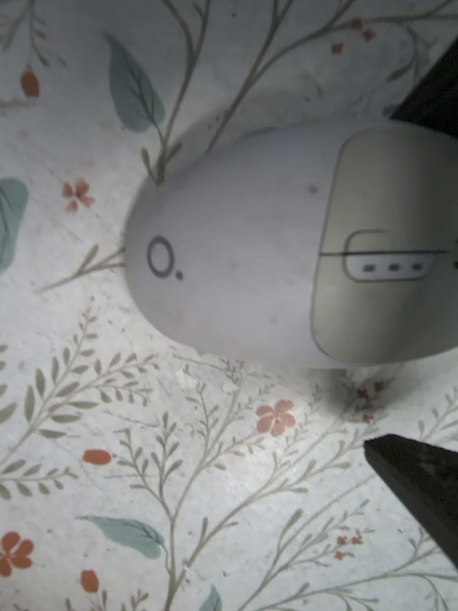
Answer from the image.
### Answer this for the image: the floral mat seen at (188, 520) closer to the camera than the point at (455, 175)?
No

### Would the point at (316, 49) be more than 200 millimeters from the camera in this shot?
No

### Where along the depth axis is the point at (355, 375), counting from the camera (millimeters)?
~108 millimeters

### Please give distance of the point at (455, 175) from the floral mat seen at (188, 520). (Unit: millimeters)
~135 millimeters

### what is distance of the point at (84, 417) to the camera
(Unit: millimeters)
~102 millimeters

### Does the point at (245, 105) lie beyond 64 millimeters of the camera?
Yes

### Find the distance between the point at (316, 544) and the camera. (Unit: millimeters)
~113 millimeters

